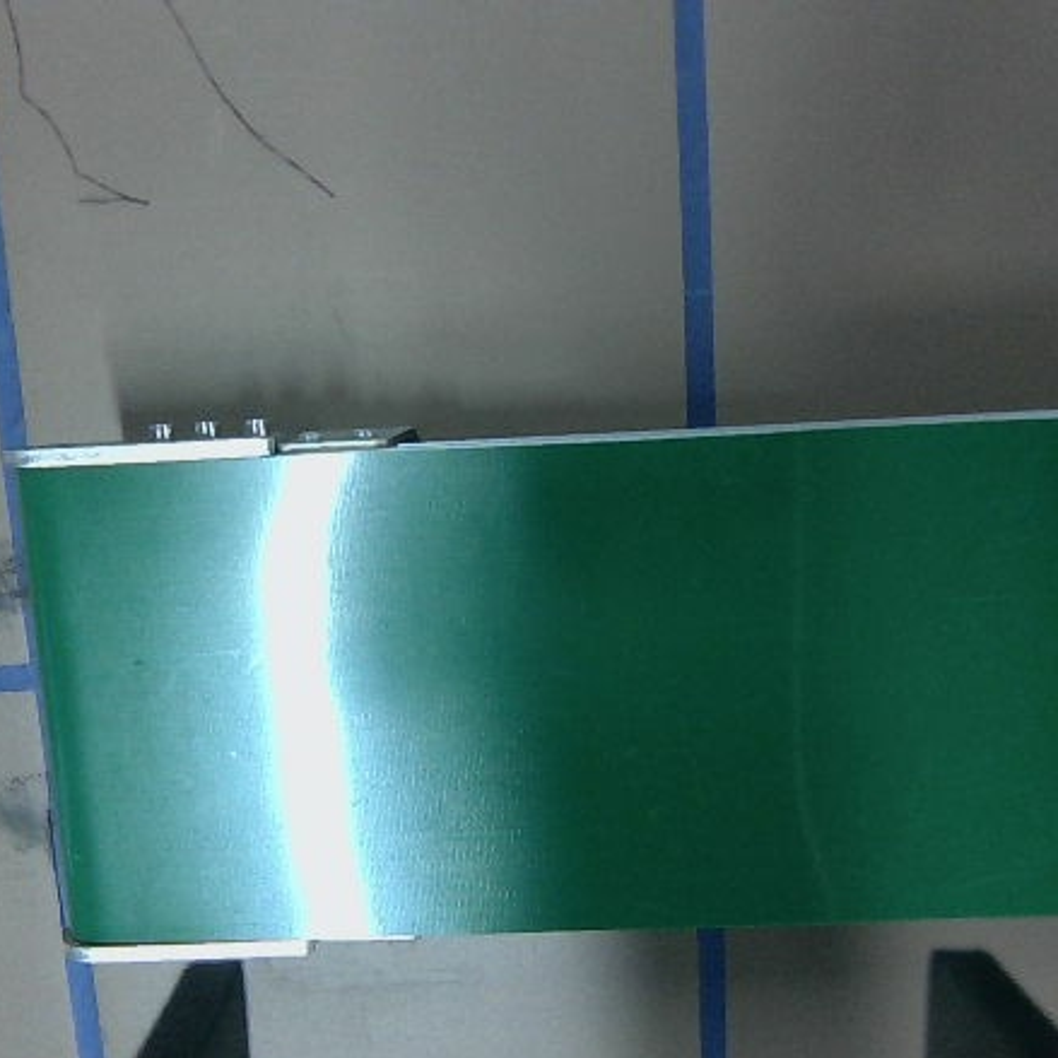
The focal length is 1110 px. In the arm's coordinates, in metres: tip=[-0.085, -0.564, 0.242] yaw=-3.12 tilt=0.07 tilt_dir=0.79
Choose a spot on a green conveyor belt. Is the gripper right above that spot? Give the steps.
Green conveyor belt: at (873, 673)
Where the gripper would land: (563, 681)
Error right in the picture ≈ 0.092 m
Error up in the picture ≈ 0.002 m
Picture right, in the arm's axes = (cos(yaw), sin(yaw)) = (cos(-3.12), sin(-3.12)) = (-1.000, -0.022)
Picture up, in the arm's axes = (-sin(yaw), cos(yaw)) = (0.022, -1.000)
Move = error right * picture right + error up * picture up = 0.092 * (-1.000, -0.022) + 0.002 * (0.022, -1.000) = (-0.092, -0.004) m
New position = tip + move = (-0.085, -0.564) + (-0.092, -0.004) = (-0.177, -0.568) m
Distance to move = sqrt((-0.092)^2 + (-0.004)^2) = 0.092 m
Lined up (within 0.02 m)? 0.092 >= 0.02, so no
